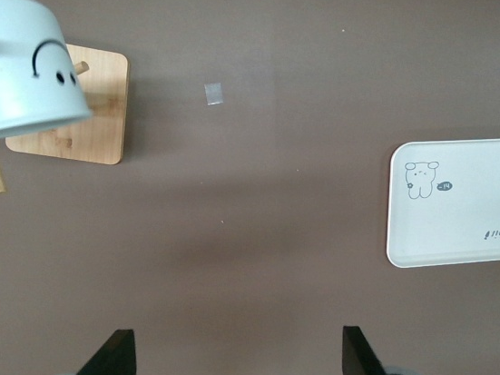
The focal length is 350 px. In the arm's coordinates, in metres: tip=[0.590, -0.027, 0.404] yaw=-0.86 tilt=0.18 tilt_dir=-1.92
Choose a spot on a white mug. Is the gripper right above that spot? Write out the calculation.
White mug: at (25, 89)
Going straight down, the gripper lands at: (233, 180)
Offset right in the picture ≈ -0.150 m
Offset up in the picture ≈ 0.122 m
Picture right, in the arm's axes = (cos(yaw), sin(yaw)) = (cos(-0.86), sin(-0.86)) = (0.652, -0.758)
Picture up, in the arm's axes = (-sin(yaw), cos(yaw)) = (0.758, 0.652)
Move = offset right × picture right + offset up × picture up = -0.150 × (0.652, -0.758) + 0.122 × (0.758, 0.652) = (-0.005, 0.193) m
Target = tip + move = (0.590, -0.027) + (-0.005, 0.193) = (0.585, 0.166) m
Length of the move = √((-0.005)² + 0.193²) = 0.193 m
Lined up (within 0.02 m)? 0.193 ≥ 0.02, so no
